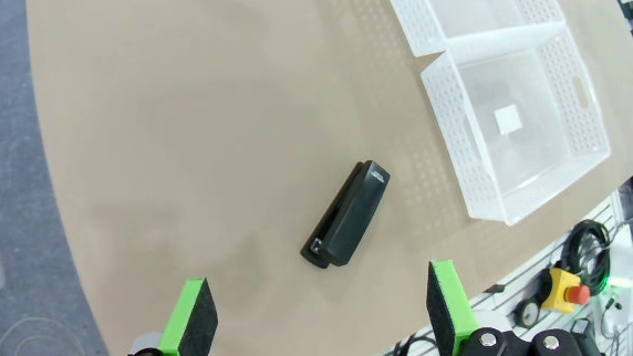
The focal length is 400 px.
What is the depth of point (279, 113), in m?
0.422
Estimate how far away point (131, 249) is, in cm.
36.5
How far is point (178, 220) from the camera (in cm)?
38.1
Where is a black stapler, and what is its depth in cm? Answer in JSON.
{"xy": [331, 244], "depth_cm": 36.5}
